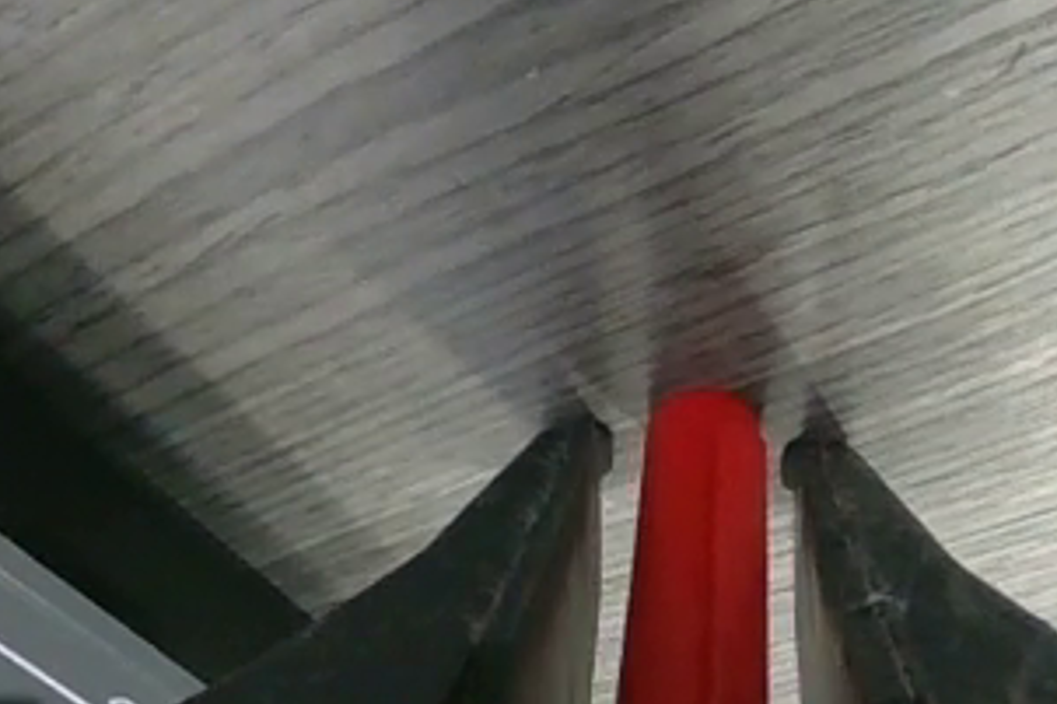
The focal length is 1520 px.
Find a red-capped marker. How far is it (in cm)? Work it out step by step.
Pixel: (691, 695)
Opposite edges: (629, 620), (766, 627)
Size in pixels = sqrt((766 - 629)^2 + (627 - 620)^2) = 137 px
Actual size ≈ 1.1 cm
Depth = focal length * actual size / size in pixels = 1520 * 1.1 / 137 = 12.2 cm
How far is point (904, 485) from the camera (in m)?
0.151
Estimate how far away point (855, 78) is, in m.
0.114
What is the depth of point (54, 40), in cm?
11.3
